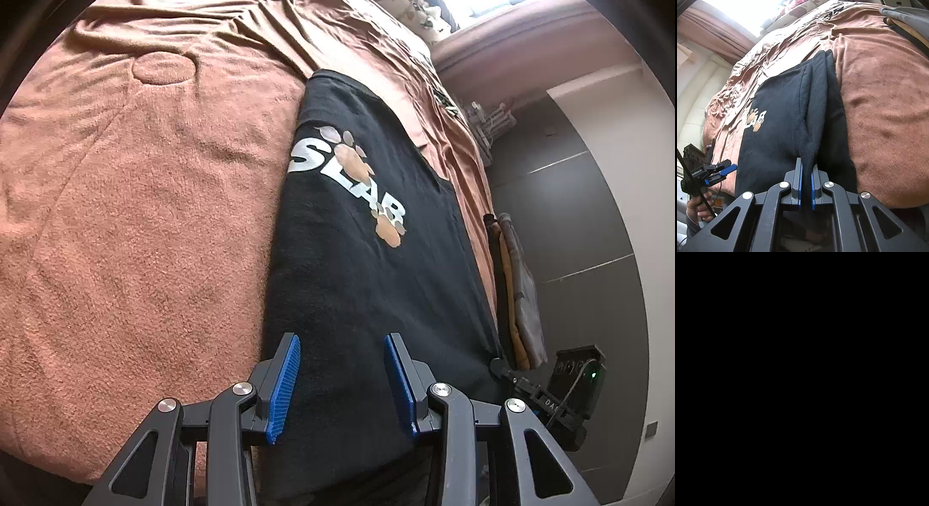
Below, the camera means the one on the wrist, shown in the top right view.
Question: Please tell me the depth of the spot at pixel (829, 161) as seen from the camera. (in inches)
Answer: 5.1 in

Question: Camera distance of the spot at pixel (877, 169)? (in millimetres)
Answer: 105 mm

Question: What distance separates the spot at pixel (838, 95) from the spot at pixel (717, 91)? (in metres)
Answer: 1.723 m

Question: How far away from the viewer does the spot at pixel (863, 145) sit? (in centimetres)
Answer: 12.9 cm

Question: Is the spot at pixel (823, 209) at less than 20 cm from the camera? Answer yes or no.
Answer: Yes

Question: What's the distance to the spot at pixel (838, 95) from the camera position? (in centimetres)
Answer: 17.3 cm

